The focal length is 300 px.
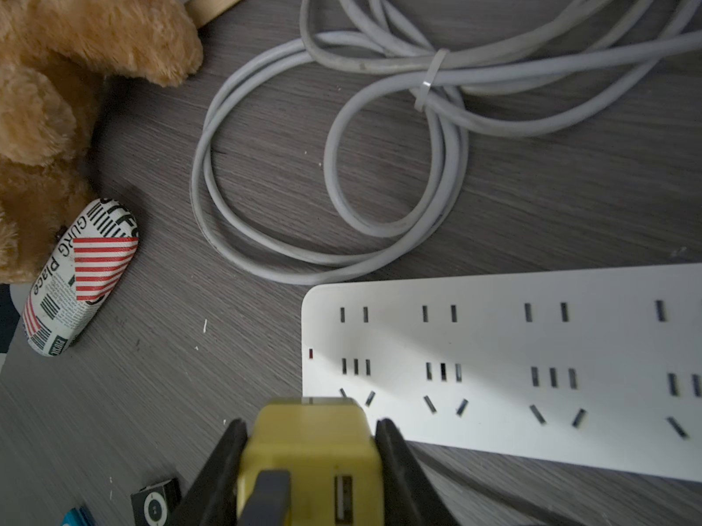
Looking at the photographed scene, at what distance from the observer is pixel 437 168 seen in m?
0.170

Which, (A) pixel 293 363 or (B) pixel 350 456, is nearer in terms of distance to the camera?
(B) pixel 350 456

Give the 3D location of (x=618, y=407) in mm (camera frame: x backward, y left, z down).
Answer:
(-127, -101, 52)

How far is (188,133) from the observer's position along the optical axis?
236mm

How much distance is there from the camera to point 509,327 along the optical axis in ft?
0.458

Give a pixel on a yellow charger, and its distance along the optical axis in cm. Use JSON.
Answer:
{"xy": [310, 455], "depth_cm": 6.9}

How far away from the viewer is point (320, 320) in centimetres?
15.9

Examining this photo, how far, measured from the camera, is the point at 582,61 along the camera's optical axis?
15.3cm

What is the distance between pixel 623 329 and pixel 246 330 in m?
0.197

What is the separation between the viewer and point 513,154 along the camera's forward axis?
0.172 metres

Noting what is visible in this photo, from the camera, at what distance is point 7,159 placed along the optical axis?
19.5 centimetres

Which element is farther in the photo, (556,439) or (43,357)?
(43,357)

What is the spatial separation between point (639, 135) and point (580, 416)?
126 millimetres

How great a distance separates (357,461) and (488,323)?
0.094 meters

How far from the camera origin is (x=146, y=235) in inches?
9.40

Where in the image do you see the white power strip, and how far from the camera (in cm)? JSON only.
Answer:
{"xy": [546, 364], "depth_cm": 13.5}

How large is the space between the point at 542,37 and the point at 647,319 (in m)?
0.127

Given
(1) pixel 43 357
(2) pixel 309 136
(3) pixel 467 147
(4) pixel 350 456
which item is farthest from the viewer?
(1) pixel 43 357

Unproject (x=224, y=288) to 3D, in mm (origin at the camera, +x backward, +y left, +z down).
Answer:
(-212, 97, 18)
